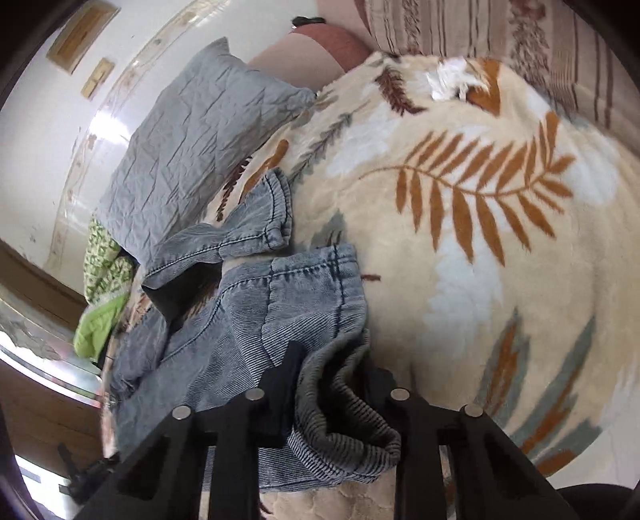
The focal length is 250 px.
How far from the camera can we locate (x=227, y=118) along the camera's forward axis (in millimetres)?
400

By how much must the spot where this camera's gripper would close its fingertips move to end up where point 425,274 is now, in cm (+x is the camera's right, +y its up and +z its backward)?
(5.9, 4.1, -0.8)

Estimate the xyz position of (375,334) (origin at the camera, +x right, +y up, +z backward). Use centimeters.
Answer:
(3.0, -3.1, -14.1)

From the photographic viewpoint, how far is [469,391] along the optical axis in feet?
0.314

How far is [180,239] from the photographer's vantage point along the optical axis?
0.790 feet

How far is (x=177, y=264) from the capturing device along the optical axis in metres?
0.225

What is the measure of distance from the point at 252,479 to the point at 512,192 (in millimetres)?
188

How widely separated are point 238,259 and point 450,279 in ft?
0.575

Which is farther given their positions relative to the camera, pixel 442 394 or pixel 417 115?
pixel 417 115

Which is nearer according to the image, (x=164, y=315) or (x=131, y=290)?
(x=164, y=315)

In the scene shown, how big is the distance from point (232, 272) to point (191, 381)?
0.425ft

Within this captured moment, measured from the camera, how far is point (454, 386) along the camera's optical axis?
0.333 ft

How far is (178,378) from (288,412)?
0.745 ft

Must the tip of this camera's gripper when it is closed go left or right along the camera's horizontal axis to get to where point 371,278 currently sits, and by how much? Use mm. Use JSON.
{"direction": "right", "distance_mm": 30}

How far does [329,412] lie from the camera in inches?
3.59

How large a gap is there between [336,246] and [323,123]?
286 millimetres

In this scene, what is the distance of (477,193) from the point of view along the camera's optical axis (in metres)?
0.134

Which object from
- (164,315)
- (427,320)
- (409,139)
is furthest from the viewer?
(164,315)

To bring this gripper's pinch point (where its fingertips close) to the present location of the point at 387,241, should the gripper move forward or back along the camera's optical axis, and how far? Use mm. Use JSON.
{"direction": "forward", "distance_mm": 36}

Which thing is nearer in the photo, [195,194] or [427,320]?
[427,320]

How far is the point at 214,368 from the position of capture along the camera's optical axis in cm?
19.5

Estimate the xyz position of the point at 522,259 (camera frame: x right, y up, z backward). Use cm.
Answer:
(10.8, 1.2, -10.2)

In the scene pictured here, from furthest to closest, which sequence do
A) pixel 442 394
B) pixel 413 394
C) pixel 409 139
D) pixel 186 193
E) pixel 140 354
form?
pixel 186 193, pixel 140 354, pixel 409 139, pixel 442 394, pixel 413 394

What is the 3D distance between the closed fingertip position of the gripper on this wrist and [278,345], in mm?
28

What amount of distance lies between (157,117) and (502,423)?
2.562ft

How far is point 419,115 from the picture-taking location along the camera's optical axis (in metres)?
0.208

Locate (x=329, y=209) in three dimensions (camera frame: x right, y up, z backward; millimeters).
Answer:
(4, 68, -225)
